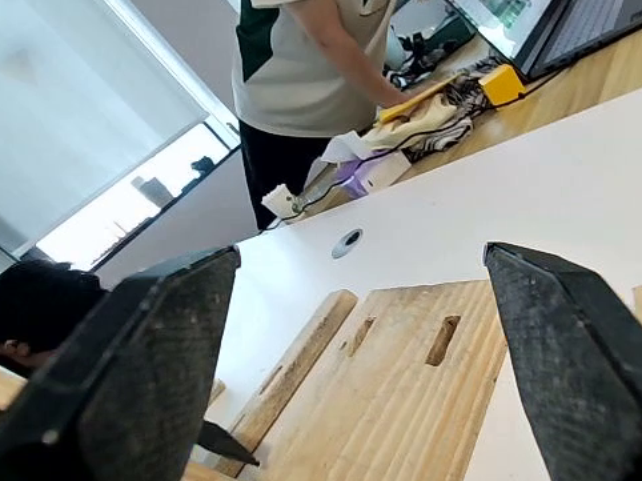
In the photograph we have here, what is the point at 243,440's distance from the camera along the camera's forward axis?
0.33m

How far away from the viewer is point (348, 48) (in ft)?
2.81

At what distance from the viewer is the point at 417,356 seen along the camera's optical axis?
0.810ft

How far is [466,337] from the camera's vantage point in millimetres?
234

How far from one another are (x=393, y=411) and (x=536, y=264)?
0.18m

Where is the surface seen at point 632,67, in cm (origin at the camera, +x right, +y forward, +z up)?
(34.1, 41.5, 19.0)

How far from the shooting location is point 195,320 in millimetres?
81

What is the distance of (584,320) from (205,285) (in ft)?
0.23

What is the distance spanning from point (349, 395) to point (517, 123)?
1.416ft

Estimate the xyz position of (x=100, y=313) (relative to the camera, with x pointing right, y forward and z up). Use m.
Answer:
(-0.034, 0.067, -0.011)

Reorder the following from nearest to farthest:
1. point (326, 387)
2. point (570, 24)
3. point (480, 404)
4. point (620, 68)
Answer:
point (480, 404)
point (326, 387)
point (620, 68)
point (570, 24)

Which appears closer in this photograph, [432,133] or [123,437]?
[123,437]

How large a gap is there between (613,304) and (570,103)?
494 millimetres

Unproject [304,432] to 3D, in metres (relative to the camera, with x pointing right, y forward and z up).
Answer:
(-0.011, 0.272, -0.128)

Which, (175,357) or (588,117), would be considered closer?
(175,357)

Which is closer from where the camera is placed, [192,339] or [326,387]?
[192,339]

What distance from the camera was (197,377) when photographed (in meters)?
0.08

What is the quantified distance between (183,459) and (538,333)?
0.227ft

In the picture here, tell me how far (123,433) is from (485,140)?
576 mm

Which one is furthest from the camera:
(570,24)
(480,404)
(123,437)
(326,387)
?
(570,24)

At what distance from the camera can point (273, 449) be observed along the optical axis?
0.28 meters

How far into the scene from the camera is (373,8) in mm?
887

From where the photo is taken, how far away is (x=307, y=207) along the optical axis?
0.97 m
